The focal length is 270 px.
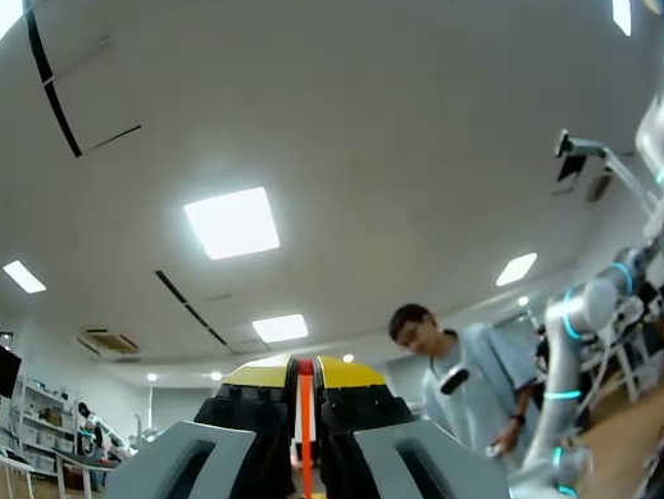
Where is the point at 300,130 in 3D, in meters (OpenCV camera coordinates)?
(-0.179, -0.710, 1.503)

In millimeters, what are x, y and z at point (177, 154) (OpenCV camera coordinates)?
(-941, -583, 1403)

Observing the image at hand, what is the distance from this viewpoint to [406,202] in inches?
84.58

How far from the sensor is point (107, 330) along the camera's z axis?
2.680m

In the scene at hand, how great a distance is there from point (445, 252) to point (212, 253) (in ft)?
7.738

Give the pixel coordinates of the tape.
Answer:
[304, 438]

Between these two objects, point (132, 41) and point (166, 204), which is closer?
point (132, 41)

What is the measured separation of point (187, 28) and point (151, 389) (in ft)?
22.797

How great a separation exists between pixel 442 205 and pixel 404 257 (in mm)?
694

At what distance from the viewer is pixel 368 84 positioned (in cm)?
134.7

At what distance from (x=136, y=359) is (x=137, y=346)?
630 millimetres

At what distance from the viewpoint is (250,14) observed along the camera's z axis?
2.974 ft

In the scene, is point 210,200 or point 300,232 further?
point 300,232

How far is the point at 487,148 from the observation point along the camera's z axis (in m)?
1.859

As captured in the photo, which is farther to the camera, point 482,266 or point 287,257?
point 482,266

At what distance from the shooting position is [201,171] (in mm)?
1541

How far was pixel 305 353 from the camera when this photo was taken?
3827 millimetres

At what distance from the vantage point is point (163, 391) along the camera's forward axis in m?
4.796
